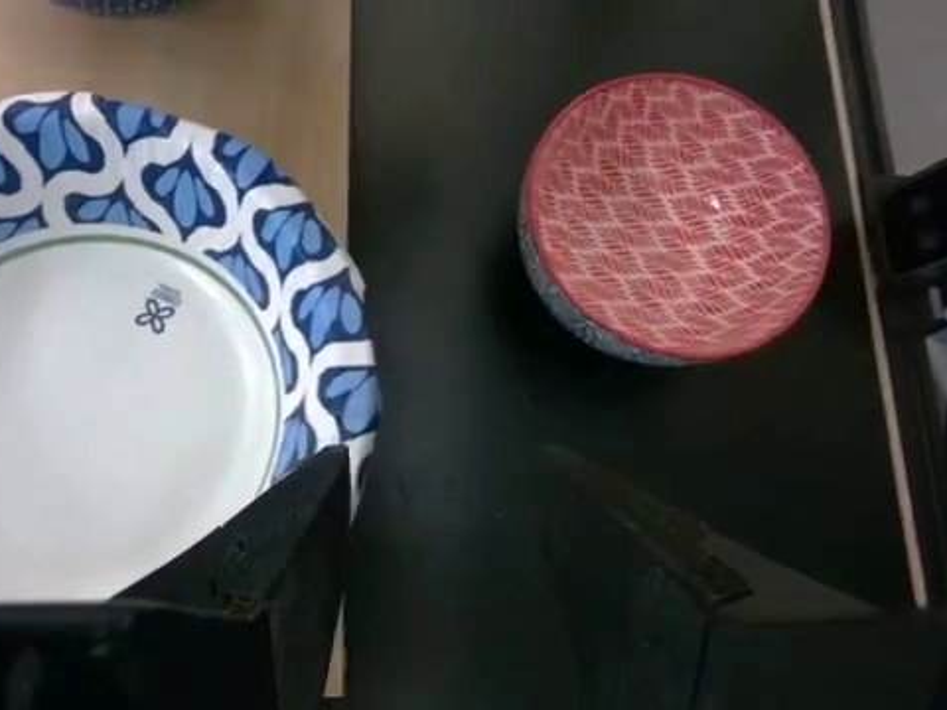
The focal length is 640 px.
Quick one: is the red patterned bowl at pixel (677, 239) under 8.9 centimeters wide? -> no
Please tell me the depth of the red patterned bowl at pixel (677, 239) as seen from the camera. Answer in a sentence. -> Its depth is about 29.5 centimeters.
